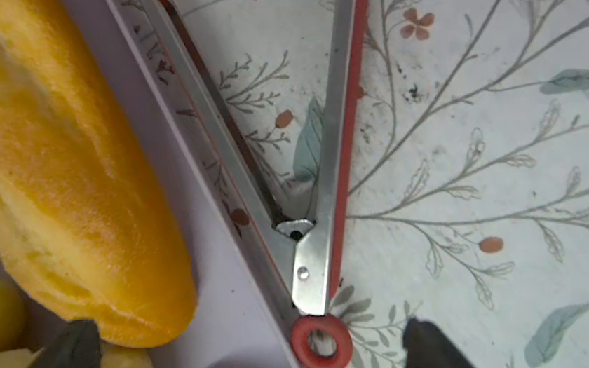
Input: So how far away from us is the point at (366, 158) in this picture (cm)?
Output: Looks like 19.0 centimeters.
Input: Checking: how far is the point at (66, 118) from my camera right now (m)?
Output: It's about 0.166 meters away.
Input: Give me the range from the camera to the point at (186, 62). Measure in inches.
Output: That's 7.2 inches.
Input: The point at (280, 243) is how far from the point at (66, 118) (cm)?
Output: That's roughly 9.1 centimeters.
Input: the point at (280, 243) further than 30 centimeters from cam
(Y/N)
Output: N
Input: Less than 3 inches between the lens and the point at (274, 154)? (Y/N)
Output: N
